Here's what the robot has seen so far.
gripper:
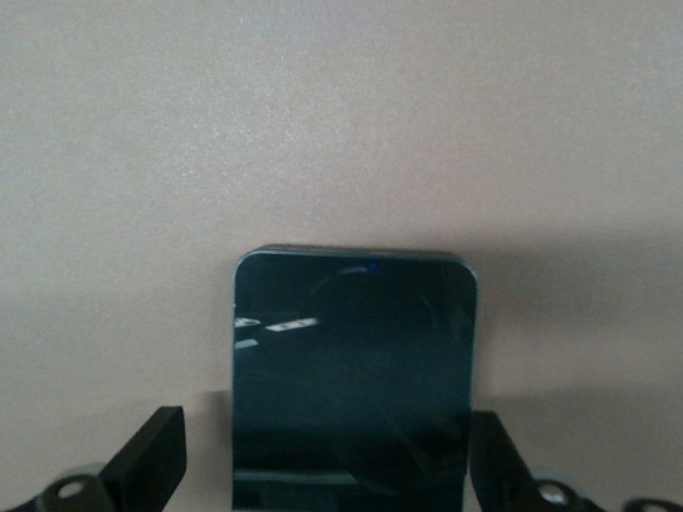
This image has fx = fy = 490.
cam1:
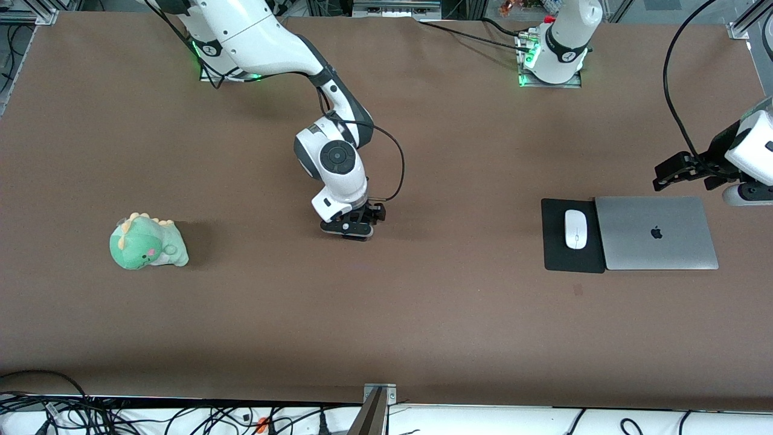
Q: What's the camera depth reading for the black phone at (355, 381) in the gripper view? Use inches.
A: 5.7 inches
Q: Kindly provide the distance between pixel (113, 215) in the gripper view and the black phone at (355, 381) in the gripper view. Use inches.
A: 3.7 inches
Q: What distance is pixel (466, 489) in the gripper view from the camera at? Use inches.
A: 6.2 inches
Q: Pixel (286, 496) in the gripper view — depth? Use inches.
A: 5.9 inches
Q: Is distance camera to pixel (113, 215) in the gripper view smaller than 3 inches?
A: Nope
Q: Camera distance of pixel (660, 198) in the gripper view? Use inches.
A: 5.7 inches
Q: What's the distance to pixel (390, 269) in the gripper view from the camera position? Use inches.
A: 5.6 inches
